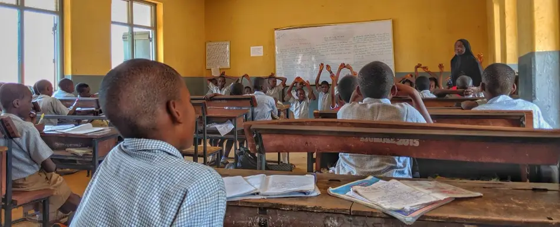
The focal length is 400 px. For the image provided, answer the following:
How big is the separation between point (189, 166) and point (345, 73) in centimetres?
752

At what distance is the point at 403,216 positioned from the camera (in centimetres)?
108

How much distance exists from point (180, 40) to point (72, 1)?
8.93ft

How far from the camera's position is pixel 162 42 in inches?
338

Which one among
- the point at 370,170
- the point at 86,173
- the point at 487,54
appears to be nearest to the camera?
the point at 370,170

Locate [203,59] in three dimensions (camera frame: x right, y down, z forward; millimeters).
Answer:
(-1886, -1335, 9734)

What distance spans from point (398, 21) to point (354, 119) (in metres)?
6.60

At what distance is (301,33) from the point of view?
28.5 ft

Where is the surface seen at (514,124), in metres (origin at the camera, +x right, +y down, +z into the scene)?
(1.39, 0.07, 2.34)

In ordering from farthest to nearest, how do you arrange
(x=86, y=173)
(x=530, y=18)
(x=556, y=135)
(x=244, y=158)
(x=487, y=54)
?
(x=487, y=54) > (x=86, y=173) > (x=244, y=158) > (x=530, y=18) > (x=556, y=135)

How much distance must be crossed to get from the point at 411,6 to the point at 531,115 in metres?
5.99

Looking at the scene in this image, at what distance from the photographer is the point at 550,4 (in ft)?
9.33

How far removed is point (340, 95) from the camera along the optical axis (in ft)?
12.7

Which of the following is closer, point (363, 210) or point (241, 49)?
point (363, 210)

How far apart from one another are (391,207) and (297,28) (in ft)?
25.9

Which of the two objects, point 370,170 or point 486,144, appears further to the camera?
point 370,170

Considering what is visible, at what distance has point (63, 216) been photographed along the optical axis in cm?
293

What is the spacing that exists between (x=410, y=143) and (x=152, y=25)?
791cm

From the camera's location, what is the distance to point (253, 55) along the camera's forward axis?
9.23 meters

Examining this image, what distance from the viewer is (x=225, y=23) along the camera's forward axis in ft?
31.3

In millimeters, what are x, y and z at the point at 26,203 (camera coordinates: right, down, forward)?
(-1407, 501, 2195)

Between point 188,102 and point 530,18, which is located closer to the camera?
point 188,102

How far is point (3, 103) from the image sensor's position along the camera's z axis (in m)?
2.42
